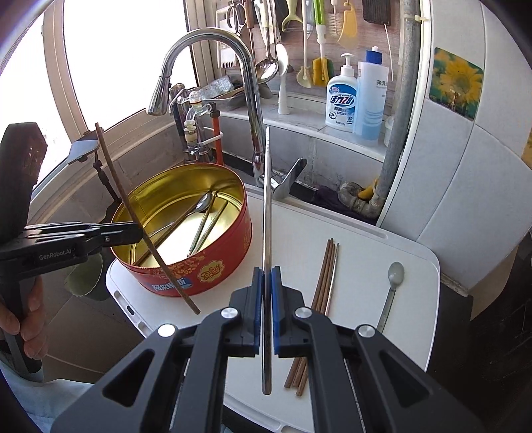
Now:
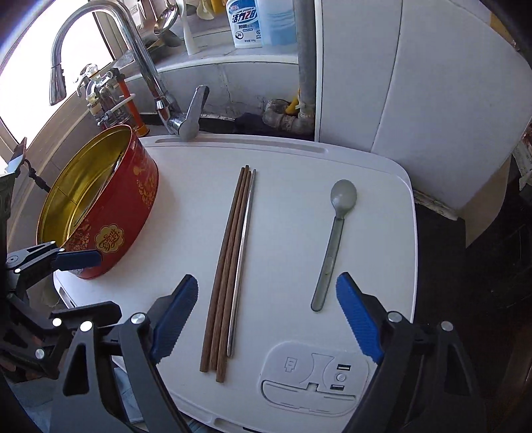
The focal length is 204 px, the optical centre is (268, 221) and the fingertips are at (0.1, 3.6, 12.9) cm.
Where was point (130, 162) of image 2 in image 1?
[245, 212]
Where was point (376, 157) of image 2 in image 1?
[419, 246]
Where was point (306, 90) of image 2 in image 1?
[382, 187]
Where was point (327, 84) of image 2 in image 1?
[400, 187]
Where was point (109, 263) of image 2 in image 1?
[198, 289]
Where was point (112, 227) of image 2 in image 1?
[218, 262]
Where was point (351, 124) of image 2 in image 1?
[408, 219]
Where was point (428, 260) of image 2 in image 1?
[441, 327]
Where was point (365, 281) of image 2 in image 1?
[403, 335]
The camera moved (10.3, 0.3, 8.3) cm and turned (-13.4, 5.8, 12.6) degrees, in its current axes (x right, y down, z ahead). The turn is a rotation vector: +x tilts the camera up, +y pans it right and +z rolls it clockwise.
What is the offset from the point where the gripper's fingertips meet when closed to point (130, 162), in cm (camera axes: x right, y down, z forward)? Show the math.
In image 1: (245, 212)
Lens distortion: too large to triangulate
Estimated depth ≈ 21.2 cm
Right of the camera ≈ -18.0 cm
Down from the camera ≈ -7.7 cm
From the fingertips = (right, down, depth) - fingertips = (-18.0, -7.7, 21.2) - (0.1, 3.6, 12.9) = (-18.1, -11.3, 8.3) cm
Between the fingers? no
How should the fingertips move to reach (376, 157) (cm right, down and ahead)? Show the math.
In image 1: (419, 246)
Lens distortion: too large to triangulate
Estimated depth ≈ 26.1 cm
Right of the camera ≈ 16.0 cm
Down from the camera ≈ -9.4 cm
From the fingertips = (right, down, depth) - fingertips = (16.0, -9.4, 26.1) - (0.1, 3.6, 12.9) = (15.9, -13.0, 13.2) cm
Between the fingers? no
